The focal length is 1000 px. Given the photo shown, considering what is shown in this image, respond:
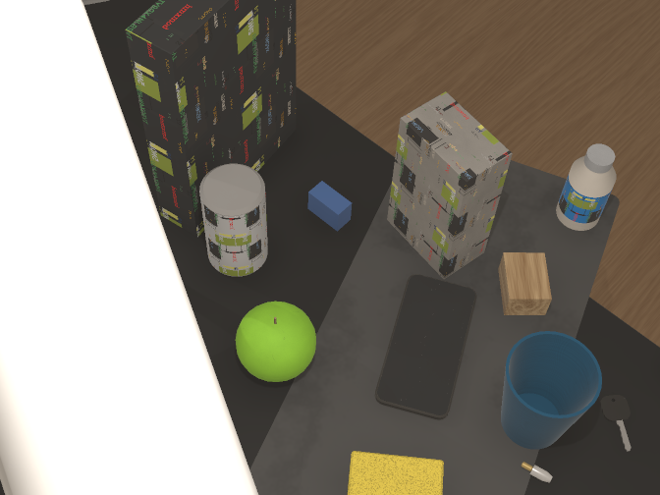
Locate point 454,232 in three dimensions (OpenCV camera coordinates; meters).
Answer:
(0.127, -0.016, 1.025)

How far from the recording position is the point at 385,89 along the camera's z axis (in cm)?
242.9

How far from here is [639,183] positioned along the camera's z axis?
2.293m

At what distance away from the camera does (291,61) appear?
1105 millimetres

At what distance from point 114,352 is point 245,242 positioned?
795 mm

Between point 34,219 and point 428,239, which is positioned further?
point 428,239

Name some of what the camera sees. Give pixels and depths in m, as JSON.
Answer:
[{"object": "box", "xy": [212, 91], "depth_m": 0.984}, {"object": "phone", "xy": [426, 347], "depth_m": 1.045}]

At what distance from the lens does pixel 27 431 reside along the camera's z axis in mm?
244

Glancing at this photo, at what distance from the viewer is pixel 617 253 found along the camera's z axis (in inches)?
85.96

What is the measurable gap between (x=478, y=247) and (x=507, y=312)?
0.079 m

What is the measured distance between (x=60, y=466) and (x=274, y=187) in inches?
36.67

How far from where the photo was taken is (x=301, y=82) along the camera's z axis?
2.435 meters

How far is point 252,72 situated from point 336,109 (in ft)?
4.471

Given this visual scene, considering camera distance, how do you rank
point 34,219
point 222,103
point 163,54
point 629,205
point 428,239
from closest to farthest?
point 34,219
point 163,54
point 222,103
point 428,239
point 629,205

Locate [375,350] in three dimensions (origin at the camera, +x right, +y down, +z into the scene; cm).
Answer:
(4.8, 10.7, 105.1)

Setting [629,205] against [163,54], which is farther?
[629,205]

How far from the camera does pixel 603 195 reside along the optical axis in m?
1.091

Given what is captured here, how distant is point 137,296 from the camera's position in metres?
0.254
